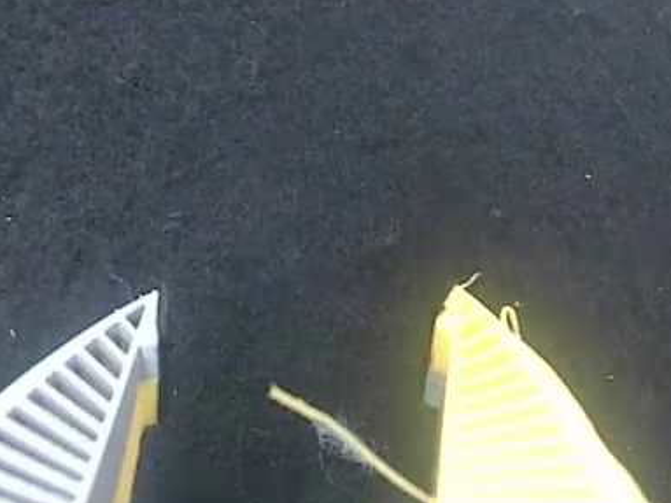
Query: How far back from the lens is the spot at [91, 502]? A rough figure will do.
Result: The spot at [91, 502] appears at a camera distance of 0.09 meters.
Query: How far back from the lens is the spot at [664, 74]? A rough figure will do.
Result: The spot at [664, 74] appears at a camera distance of 0.23 meters.
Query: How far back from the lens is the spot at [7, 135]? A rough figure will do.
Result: The spot at [7, 135] appears at a camera distance of 0.16 meters.
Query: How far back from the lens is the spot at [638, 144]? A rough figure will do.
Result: The spot at [638, 144] appears at a camera distance of 0.22 meters.
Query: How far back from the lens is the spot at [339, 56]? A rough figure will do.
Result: The spot at [339, 56] appears at a camera distance of 0.19 meters.
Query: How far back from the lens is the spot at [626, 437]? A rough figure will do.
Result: The spot at [626, 437] appears at a camera distance of 0.19 meters.
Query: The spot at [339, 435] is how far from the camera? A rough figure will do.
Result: The depth of the spot at [339, 435] is 0.17 meters.
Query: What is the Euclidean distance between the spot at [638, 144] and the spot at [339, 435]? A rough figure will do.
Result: Measured in 3D, the distance from the spot at [638, 144] to the spot at [339, 435] is 0.12 meters.
